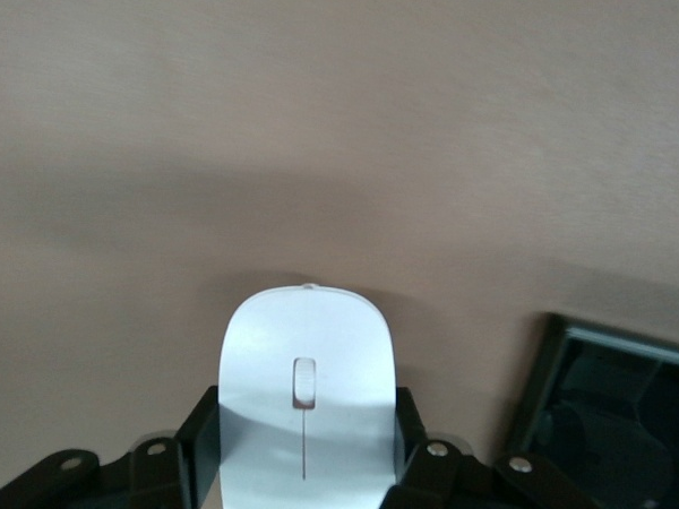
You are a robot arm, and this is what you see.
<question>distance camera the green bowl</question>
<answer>I can't spot any green bowl.</answer>
<question>distance camera the mouse</question>
<answer>13 centimetres</answer>
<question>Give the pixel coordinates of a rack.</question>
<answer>I can't tell, because I don't see any rack.</answer>
